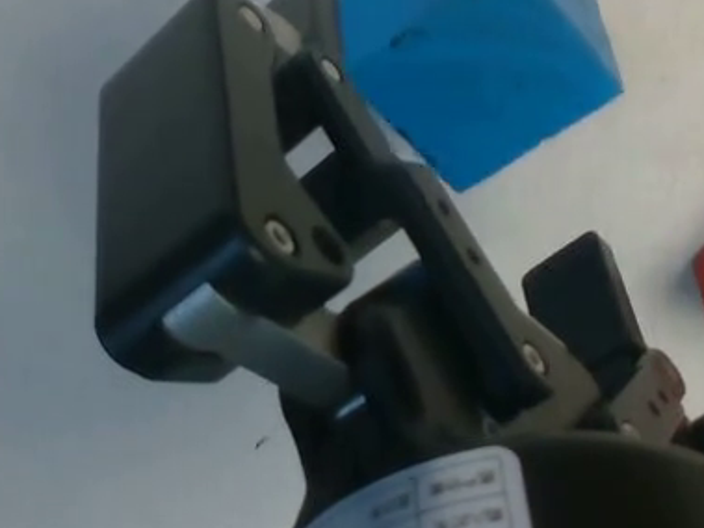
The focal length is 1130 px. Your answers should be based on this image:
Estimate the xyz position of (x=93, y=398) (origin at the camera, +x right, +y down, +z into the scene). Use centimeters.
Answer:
(-10.0, 5.2, 43.2)

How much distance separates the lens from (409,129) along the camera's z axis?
0.911 ft

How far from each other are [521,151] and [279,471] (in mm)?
225

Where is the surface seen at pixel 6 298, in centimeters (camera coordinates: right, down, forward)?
(-12.2, 1.2, 39.6)

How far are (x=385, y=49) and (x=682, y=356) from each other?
0.668ft

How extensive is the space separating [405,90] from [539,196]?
10.5cm

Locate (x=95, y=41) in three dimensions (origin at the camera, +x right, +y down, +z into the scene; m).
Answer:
(-0.074, -0.064, 0.325)

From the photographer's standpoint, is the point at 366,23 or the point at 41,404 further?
the point at 41,404

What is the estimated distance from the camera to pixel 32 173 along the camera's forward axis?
35.7 cm

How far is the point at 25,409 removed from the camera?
0.437 metres

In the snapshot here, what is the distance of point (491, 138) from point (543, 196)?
87 millimetres

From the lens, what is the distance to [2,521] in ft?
1.605

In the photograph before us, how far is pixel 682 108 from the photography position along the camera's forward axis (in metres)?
0.339

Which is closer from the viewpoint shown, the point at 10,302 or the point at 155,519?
the point at 10,302

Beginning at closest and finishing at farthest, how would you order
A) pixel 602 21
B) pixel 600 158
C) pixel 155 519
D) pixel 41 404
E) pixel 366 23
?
pixel 366 23
pixel 602 21
pixel 600 158
pixel 41 404
pixel 155 519

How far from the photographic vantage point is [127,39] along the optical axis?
1.064ft

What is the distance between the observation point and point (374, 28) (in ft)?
0.879

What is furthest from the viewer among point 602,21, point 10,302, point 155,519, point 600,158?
point 155,519

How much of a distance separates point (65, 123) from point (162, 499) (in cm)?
19.6

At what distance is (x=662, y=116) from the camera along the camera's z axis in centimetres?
34.1

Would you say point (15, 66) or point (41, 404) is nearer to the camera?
point (15, 66)

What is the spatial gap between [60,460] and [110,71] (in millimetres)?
193

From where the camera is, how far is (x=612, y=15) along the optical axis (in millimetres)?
319
